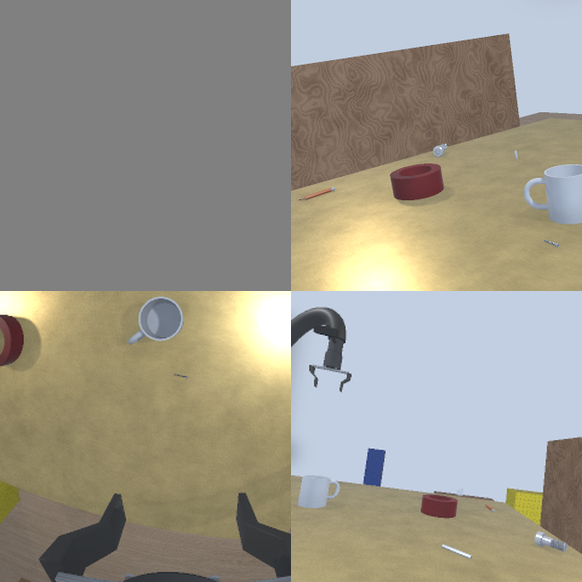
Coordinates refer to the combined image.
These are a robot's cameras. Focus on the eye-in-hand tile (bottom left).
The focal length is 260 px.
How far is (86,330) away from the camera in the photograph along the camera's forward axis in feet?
1.558

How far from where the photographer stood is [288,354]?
16.86 inches

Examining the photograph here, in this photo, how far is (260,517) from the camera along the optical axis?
59.4 centimetres

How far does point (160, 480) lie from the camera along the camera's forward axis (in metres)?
0.584

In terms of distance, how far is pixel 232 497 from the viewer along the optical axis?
1.896ft

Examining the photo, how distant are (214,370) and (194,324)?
0.317 feet

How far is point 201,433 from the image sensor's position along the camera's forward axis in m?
0.524

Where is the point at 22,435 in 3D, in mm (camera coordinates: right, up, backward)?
(-306, -5, -599)

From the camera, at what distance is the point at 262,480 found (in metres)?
0.548

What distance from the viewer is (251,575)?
1.959 m

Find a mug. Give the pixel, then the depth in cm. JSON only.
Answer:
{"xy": [159, 320], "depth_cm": 44.2}

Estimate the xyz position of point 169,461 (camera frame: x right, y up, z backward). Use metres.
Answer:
(0.051, -0.055, -0.561)
